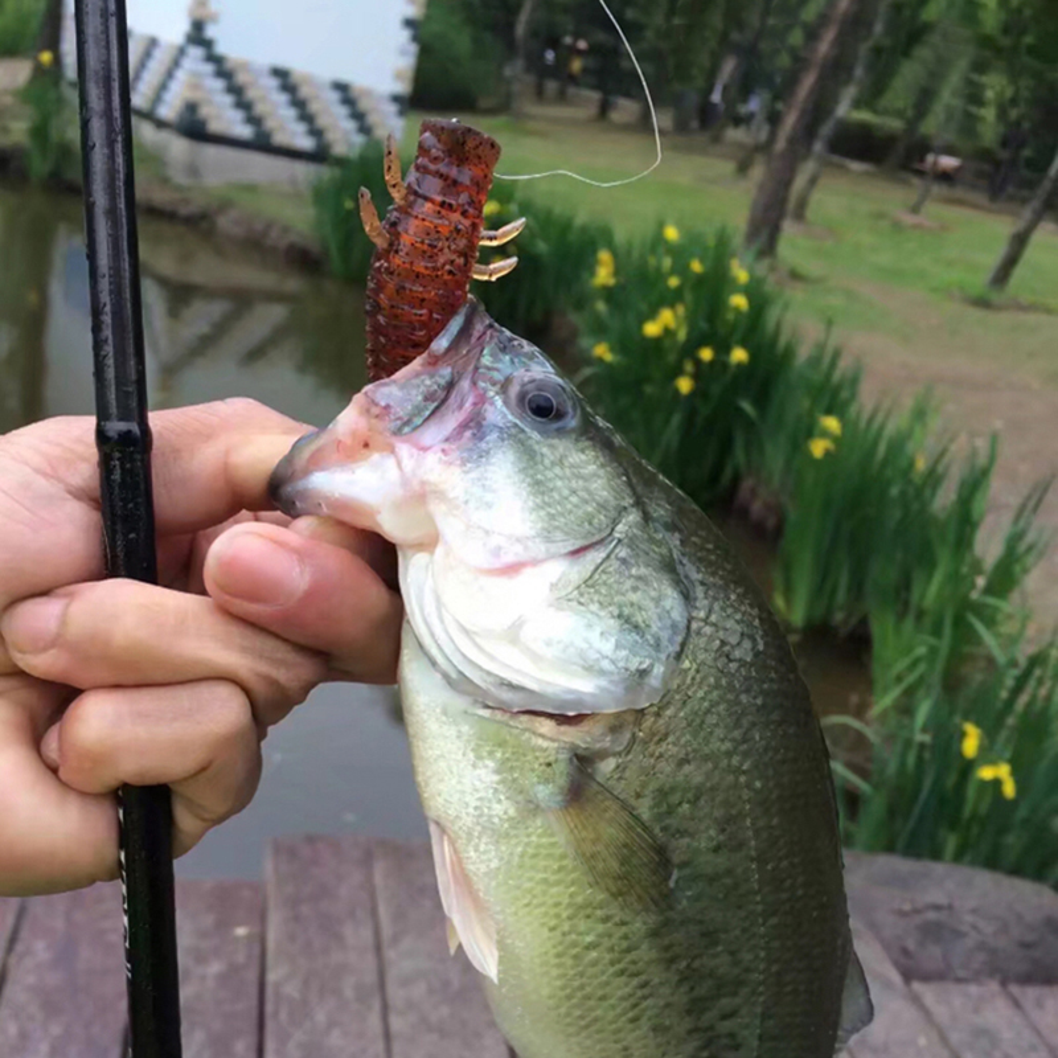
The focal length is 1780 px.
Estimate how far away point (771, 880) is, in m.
0.365
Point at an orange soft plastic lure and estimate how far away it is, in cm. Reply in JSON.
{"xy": [429, 242], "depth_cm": 32.1}
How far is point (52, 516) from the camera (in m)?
0.365
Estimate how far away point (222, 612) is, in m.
0.362
